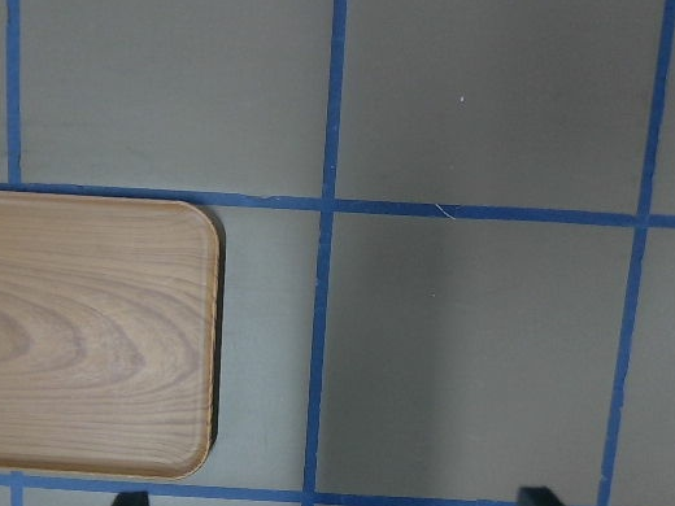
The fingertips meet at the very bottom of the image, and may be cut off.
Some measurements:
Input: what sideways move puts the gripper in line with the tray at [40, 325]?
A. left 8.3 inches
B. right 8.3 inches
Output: A
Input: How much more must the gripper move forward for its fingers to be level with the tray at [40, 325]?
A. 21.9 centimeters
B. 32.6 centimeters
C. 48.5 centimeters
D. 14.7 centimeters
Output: B
